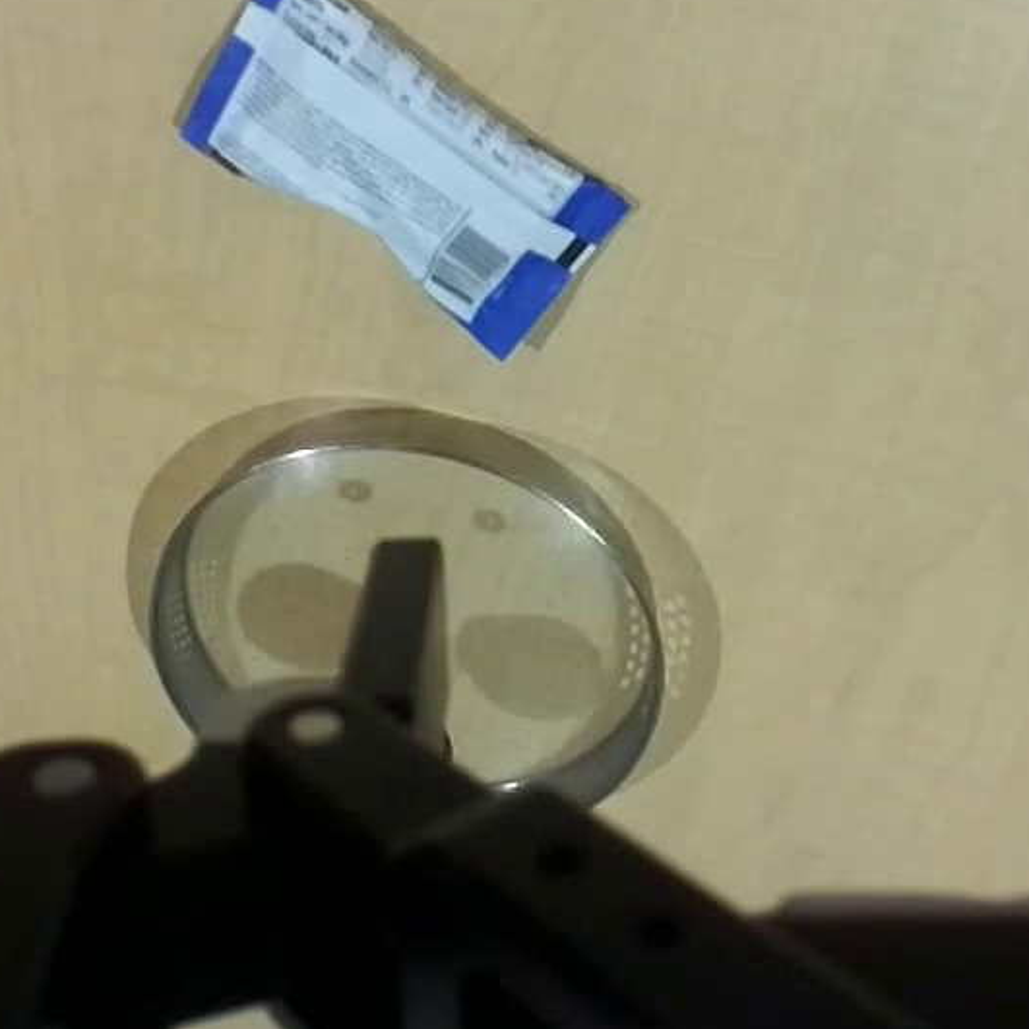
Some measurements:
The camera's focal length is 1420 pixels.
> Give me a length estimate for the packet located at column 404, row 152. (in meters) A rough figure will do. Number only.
0.14
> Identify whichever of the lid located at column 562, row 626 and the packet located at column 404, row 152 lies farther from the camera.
lid
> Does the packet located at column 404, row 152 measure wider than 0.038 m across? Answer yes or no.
Yes
